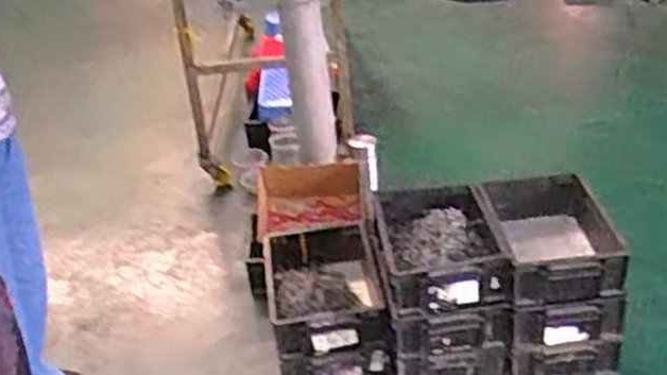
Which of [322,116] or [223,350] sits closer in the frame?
[223,350]

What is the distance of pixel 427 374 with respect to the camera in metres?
1.895

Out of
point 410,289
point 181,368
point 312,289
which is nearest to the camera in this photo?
point 410,289

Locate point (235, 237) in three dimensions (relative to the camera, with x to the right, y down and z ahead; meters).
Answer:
(-0.310, 0.158, 2.626)

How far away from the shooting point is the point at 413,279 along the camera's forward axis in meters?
1.758

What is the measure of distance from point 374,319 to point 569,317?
0.433 m

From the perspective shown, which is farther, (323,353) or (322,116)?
(322,116)

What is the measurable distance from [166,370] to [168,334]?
0.473 ft

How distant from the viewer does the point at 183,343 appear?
2255 millimetres

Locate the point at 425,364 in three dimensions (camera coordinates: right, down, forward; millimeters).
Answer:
(208, 402, 1883)

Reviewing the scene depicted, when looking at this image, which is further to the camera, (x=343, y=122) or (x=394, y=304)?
(x=343, y=122)

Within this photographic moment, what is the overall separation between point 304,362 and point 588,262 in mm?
675

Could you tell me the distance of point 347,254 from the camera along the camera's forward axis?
219.4cm

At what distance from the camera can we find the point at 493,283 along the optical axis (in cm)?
176.1

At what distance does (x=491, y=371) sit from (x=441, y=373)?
0.372ft

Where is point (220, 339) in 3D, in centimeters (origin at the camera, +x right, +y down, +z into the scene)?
(-30.8, 41.4, 226.3)

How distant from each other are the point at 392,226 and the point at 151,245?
0.931m

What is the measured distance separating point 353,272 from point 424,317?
0.362 m

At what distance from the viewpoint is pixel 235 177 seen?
2.868 m

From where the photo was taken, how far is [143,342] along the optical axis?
7.430 feet

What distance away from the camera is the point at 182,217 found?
2.864 meters

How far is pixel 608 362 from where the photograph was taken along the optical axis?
6.261 feet

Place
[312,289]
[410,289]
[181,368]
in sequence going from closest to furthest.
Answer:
[410,289]
[312,289]
[181,368]
